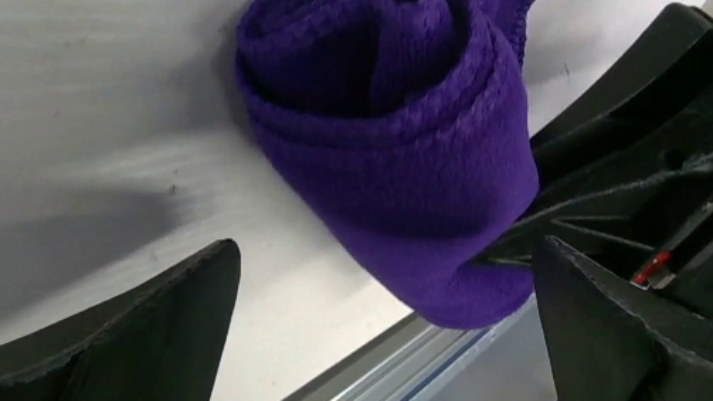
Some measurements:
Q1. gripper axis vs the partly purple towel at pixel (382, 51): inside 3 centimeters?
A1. no

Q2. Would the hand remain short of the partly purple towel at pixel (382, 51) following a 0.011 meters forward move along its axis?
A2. yes

